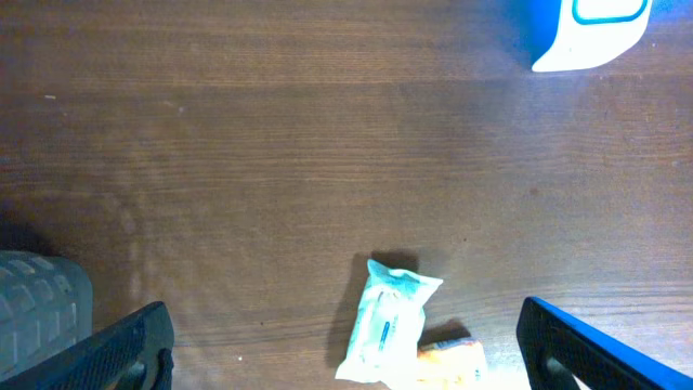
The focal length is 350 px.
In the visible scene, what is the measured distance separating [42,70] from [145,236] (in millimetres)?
193

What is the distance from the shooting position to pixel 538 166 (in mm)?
391

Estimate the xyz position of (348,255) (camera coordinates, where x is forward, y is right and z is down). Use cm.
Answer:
(37.4, 0.0, 6.3)

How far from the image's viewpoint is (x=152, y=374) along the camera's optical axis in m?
0.086

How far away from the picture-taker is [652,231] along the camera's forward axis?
1.322ft

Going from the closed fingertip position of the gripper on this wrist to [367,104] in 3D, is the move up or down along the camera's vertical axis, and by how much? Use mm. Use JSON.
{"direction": "up", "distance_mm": 130}

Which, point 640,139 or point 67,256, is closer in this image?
point 67,256

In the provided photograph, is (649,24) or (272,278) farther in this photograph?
(649,24)

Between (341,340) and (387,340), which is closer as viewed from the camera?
(387,340)

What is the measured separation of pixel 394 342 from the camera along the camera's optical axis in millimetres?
347

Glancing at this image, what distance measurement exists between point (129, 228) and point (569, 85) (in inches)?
19.63

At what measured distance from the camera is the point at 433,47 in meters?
0.379

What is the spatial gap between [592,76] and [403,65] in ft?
0.720

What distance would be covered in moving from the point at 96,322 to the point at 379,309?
0.287 meters

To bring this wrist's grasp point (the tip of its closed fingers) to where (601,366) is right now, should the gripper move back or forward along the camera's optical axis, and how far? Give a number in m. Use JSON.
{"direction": "back", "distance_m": 0.029}

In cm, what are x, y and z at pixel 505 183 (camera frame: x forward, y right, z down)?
(38.8, 17.4, -1.3)

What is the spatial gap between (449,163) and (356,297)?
17.6 centimetres

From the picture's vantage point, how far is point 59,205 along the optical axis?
1.146 ft

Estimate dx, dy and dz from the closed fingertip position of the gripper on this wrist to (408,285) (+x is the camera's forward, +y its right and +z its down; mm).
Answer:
(253, 61, 55)

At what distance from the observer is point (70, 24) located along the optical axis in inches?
13.73

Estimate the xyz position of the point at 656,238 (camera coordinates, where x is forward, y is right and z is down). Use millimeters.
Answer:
(404, 359, 50)

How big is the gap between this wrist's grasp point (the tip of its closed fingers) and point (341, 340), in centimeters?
30.5

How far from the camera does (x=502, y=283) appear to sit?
38.9cm

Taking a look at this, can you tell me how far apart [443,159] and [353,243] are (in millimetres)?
133

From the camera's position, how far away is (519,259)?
1.280ft
